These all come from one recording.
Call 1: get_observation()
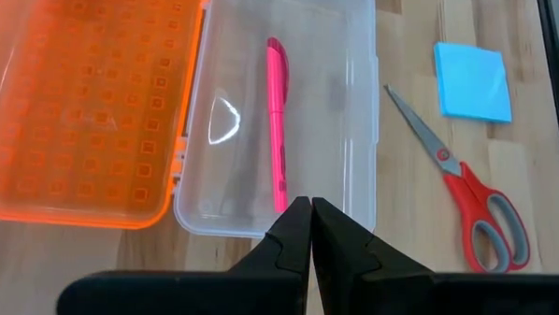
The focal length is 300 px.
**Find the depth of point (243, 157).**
23 centimetres.

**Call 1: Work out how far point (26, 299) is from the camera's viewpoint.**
19 centimetres.

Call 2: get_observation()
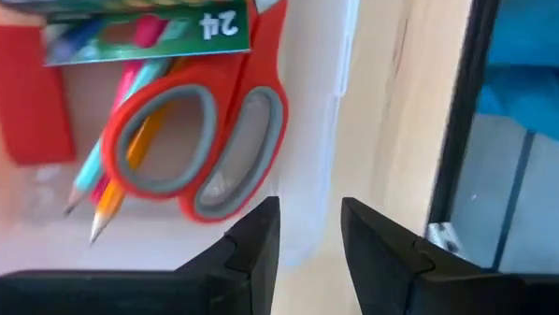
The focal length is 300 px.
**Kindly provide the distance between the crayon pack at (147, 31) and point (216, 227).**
9 centimetres.

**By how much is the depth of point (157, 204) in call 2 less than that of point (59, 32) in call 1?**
9 centimetres.

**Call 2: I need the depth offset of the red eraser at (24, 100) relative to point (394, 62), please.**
-5 centimetres.

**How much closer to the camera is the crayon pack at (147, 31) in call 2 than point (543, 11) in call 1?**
24 centimetres.

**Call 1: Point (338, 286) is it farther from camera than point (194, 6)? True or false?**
False.

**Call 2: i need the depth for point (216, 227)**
15 centimetres.

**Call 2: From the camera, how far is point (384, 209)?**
19 centimetres.

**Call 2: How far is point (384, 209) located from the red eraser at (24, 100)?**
19 centimetres.

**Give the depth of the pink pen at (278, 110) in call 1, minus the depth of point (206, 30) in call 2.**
13 centimetres.

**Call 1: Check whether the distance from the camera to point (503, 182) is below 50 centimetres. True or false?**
True.

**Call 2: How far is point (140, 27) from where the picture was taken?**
11 centimetres.

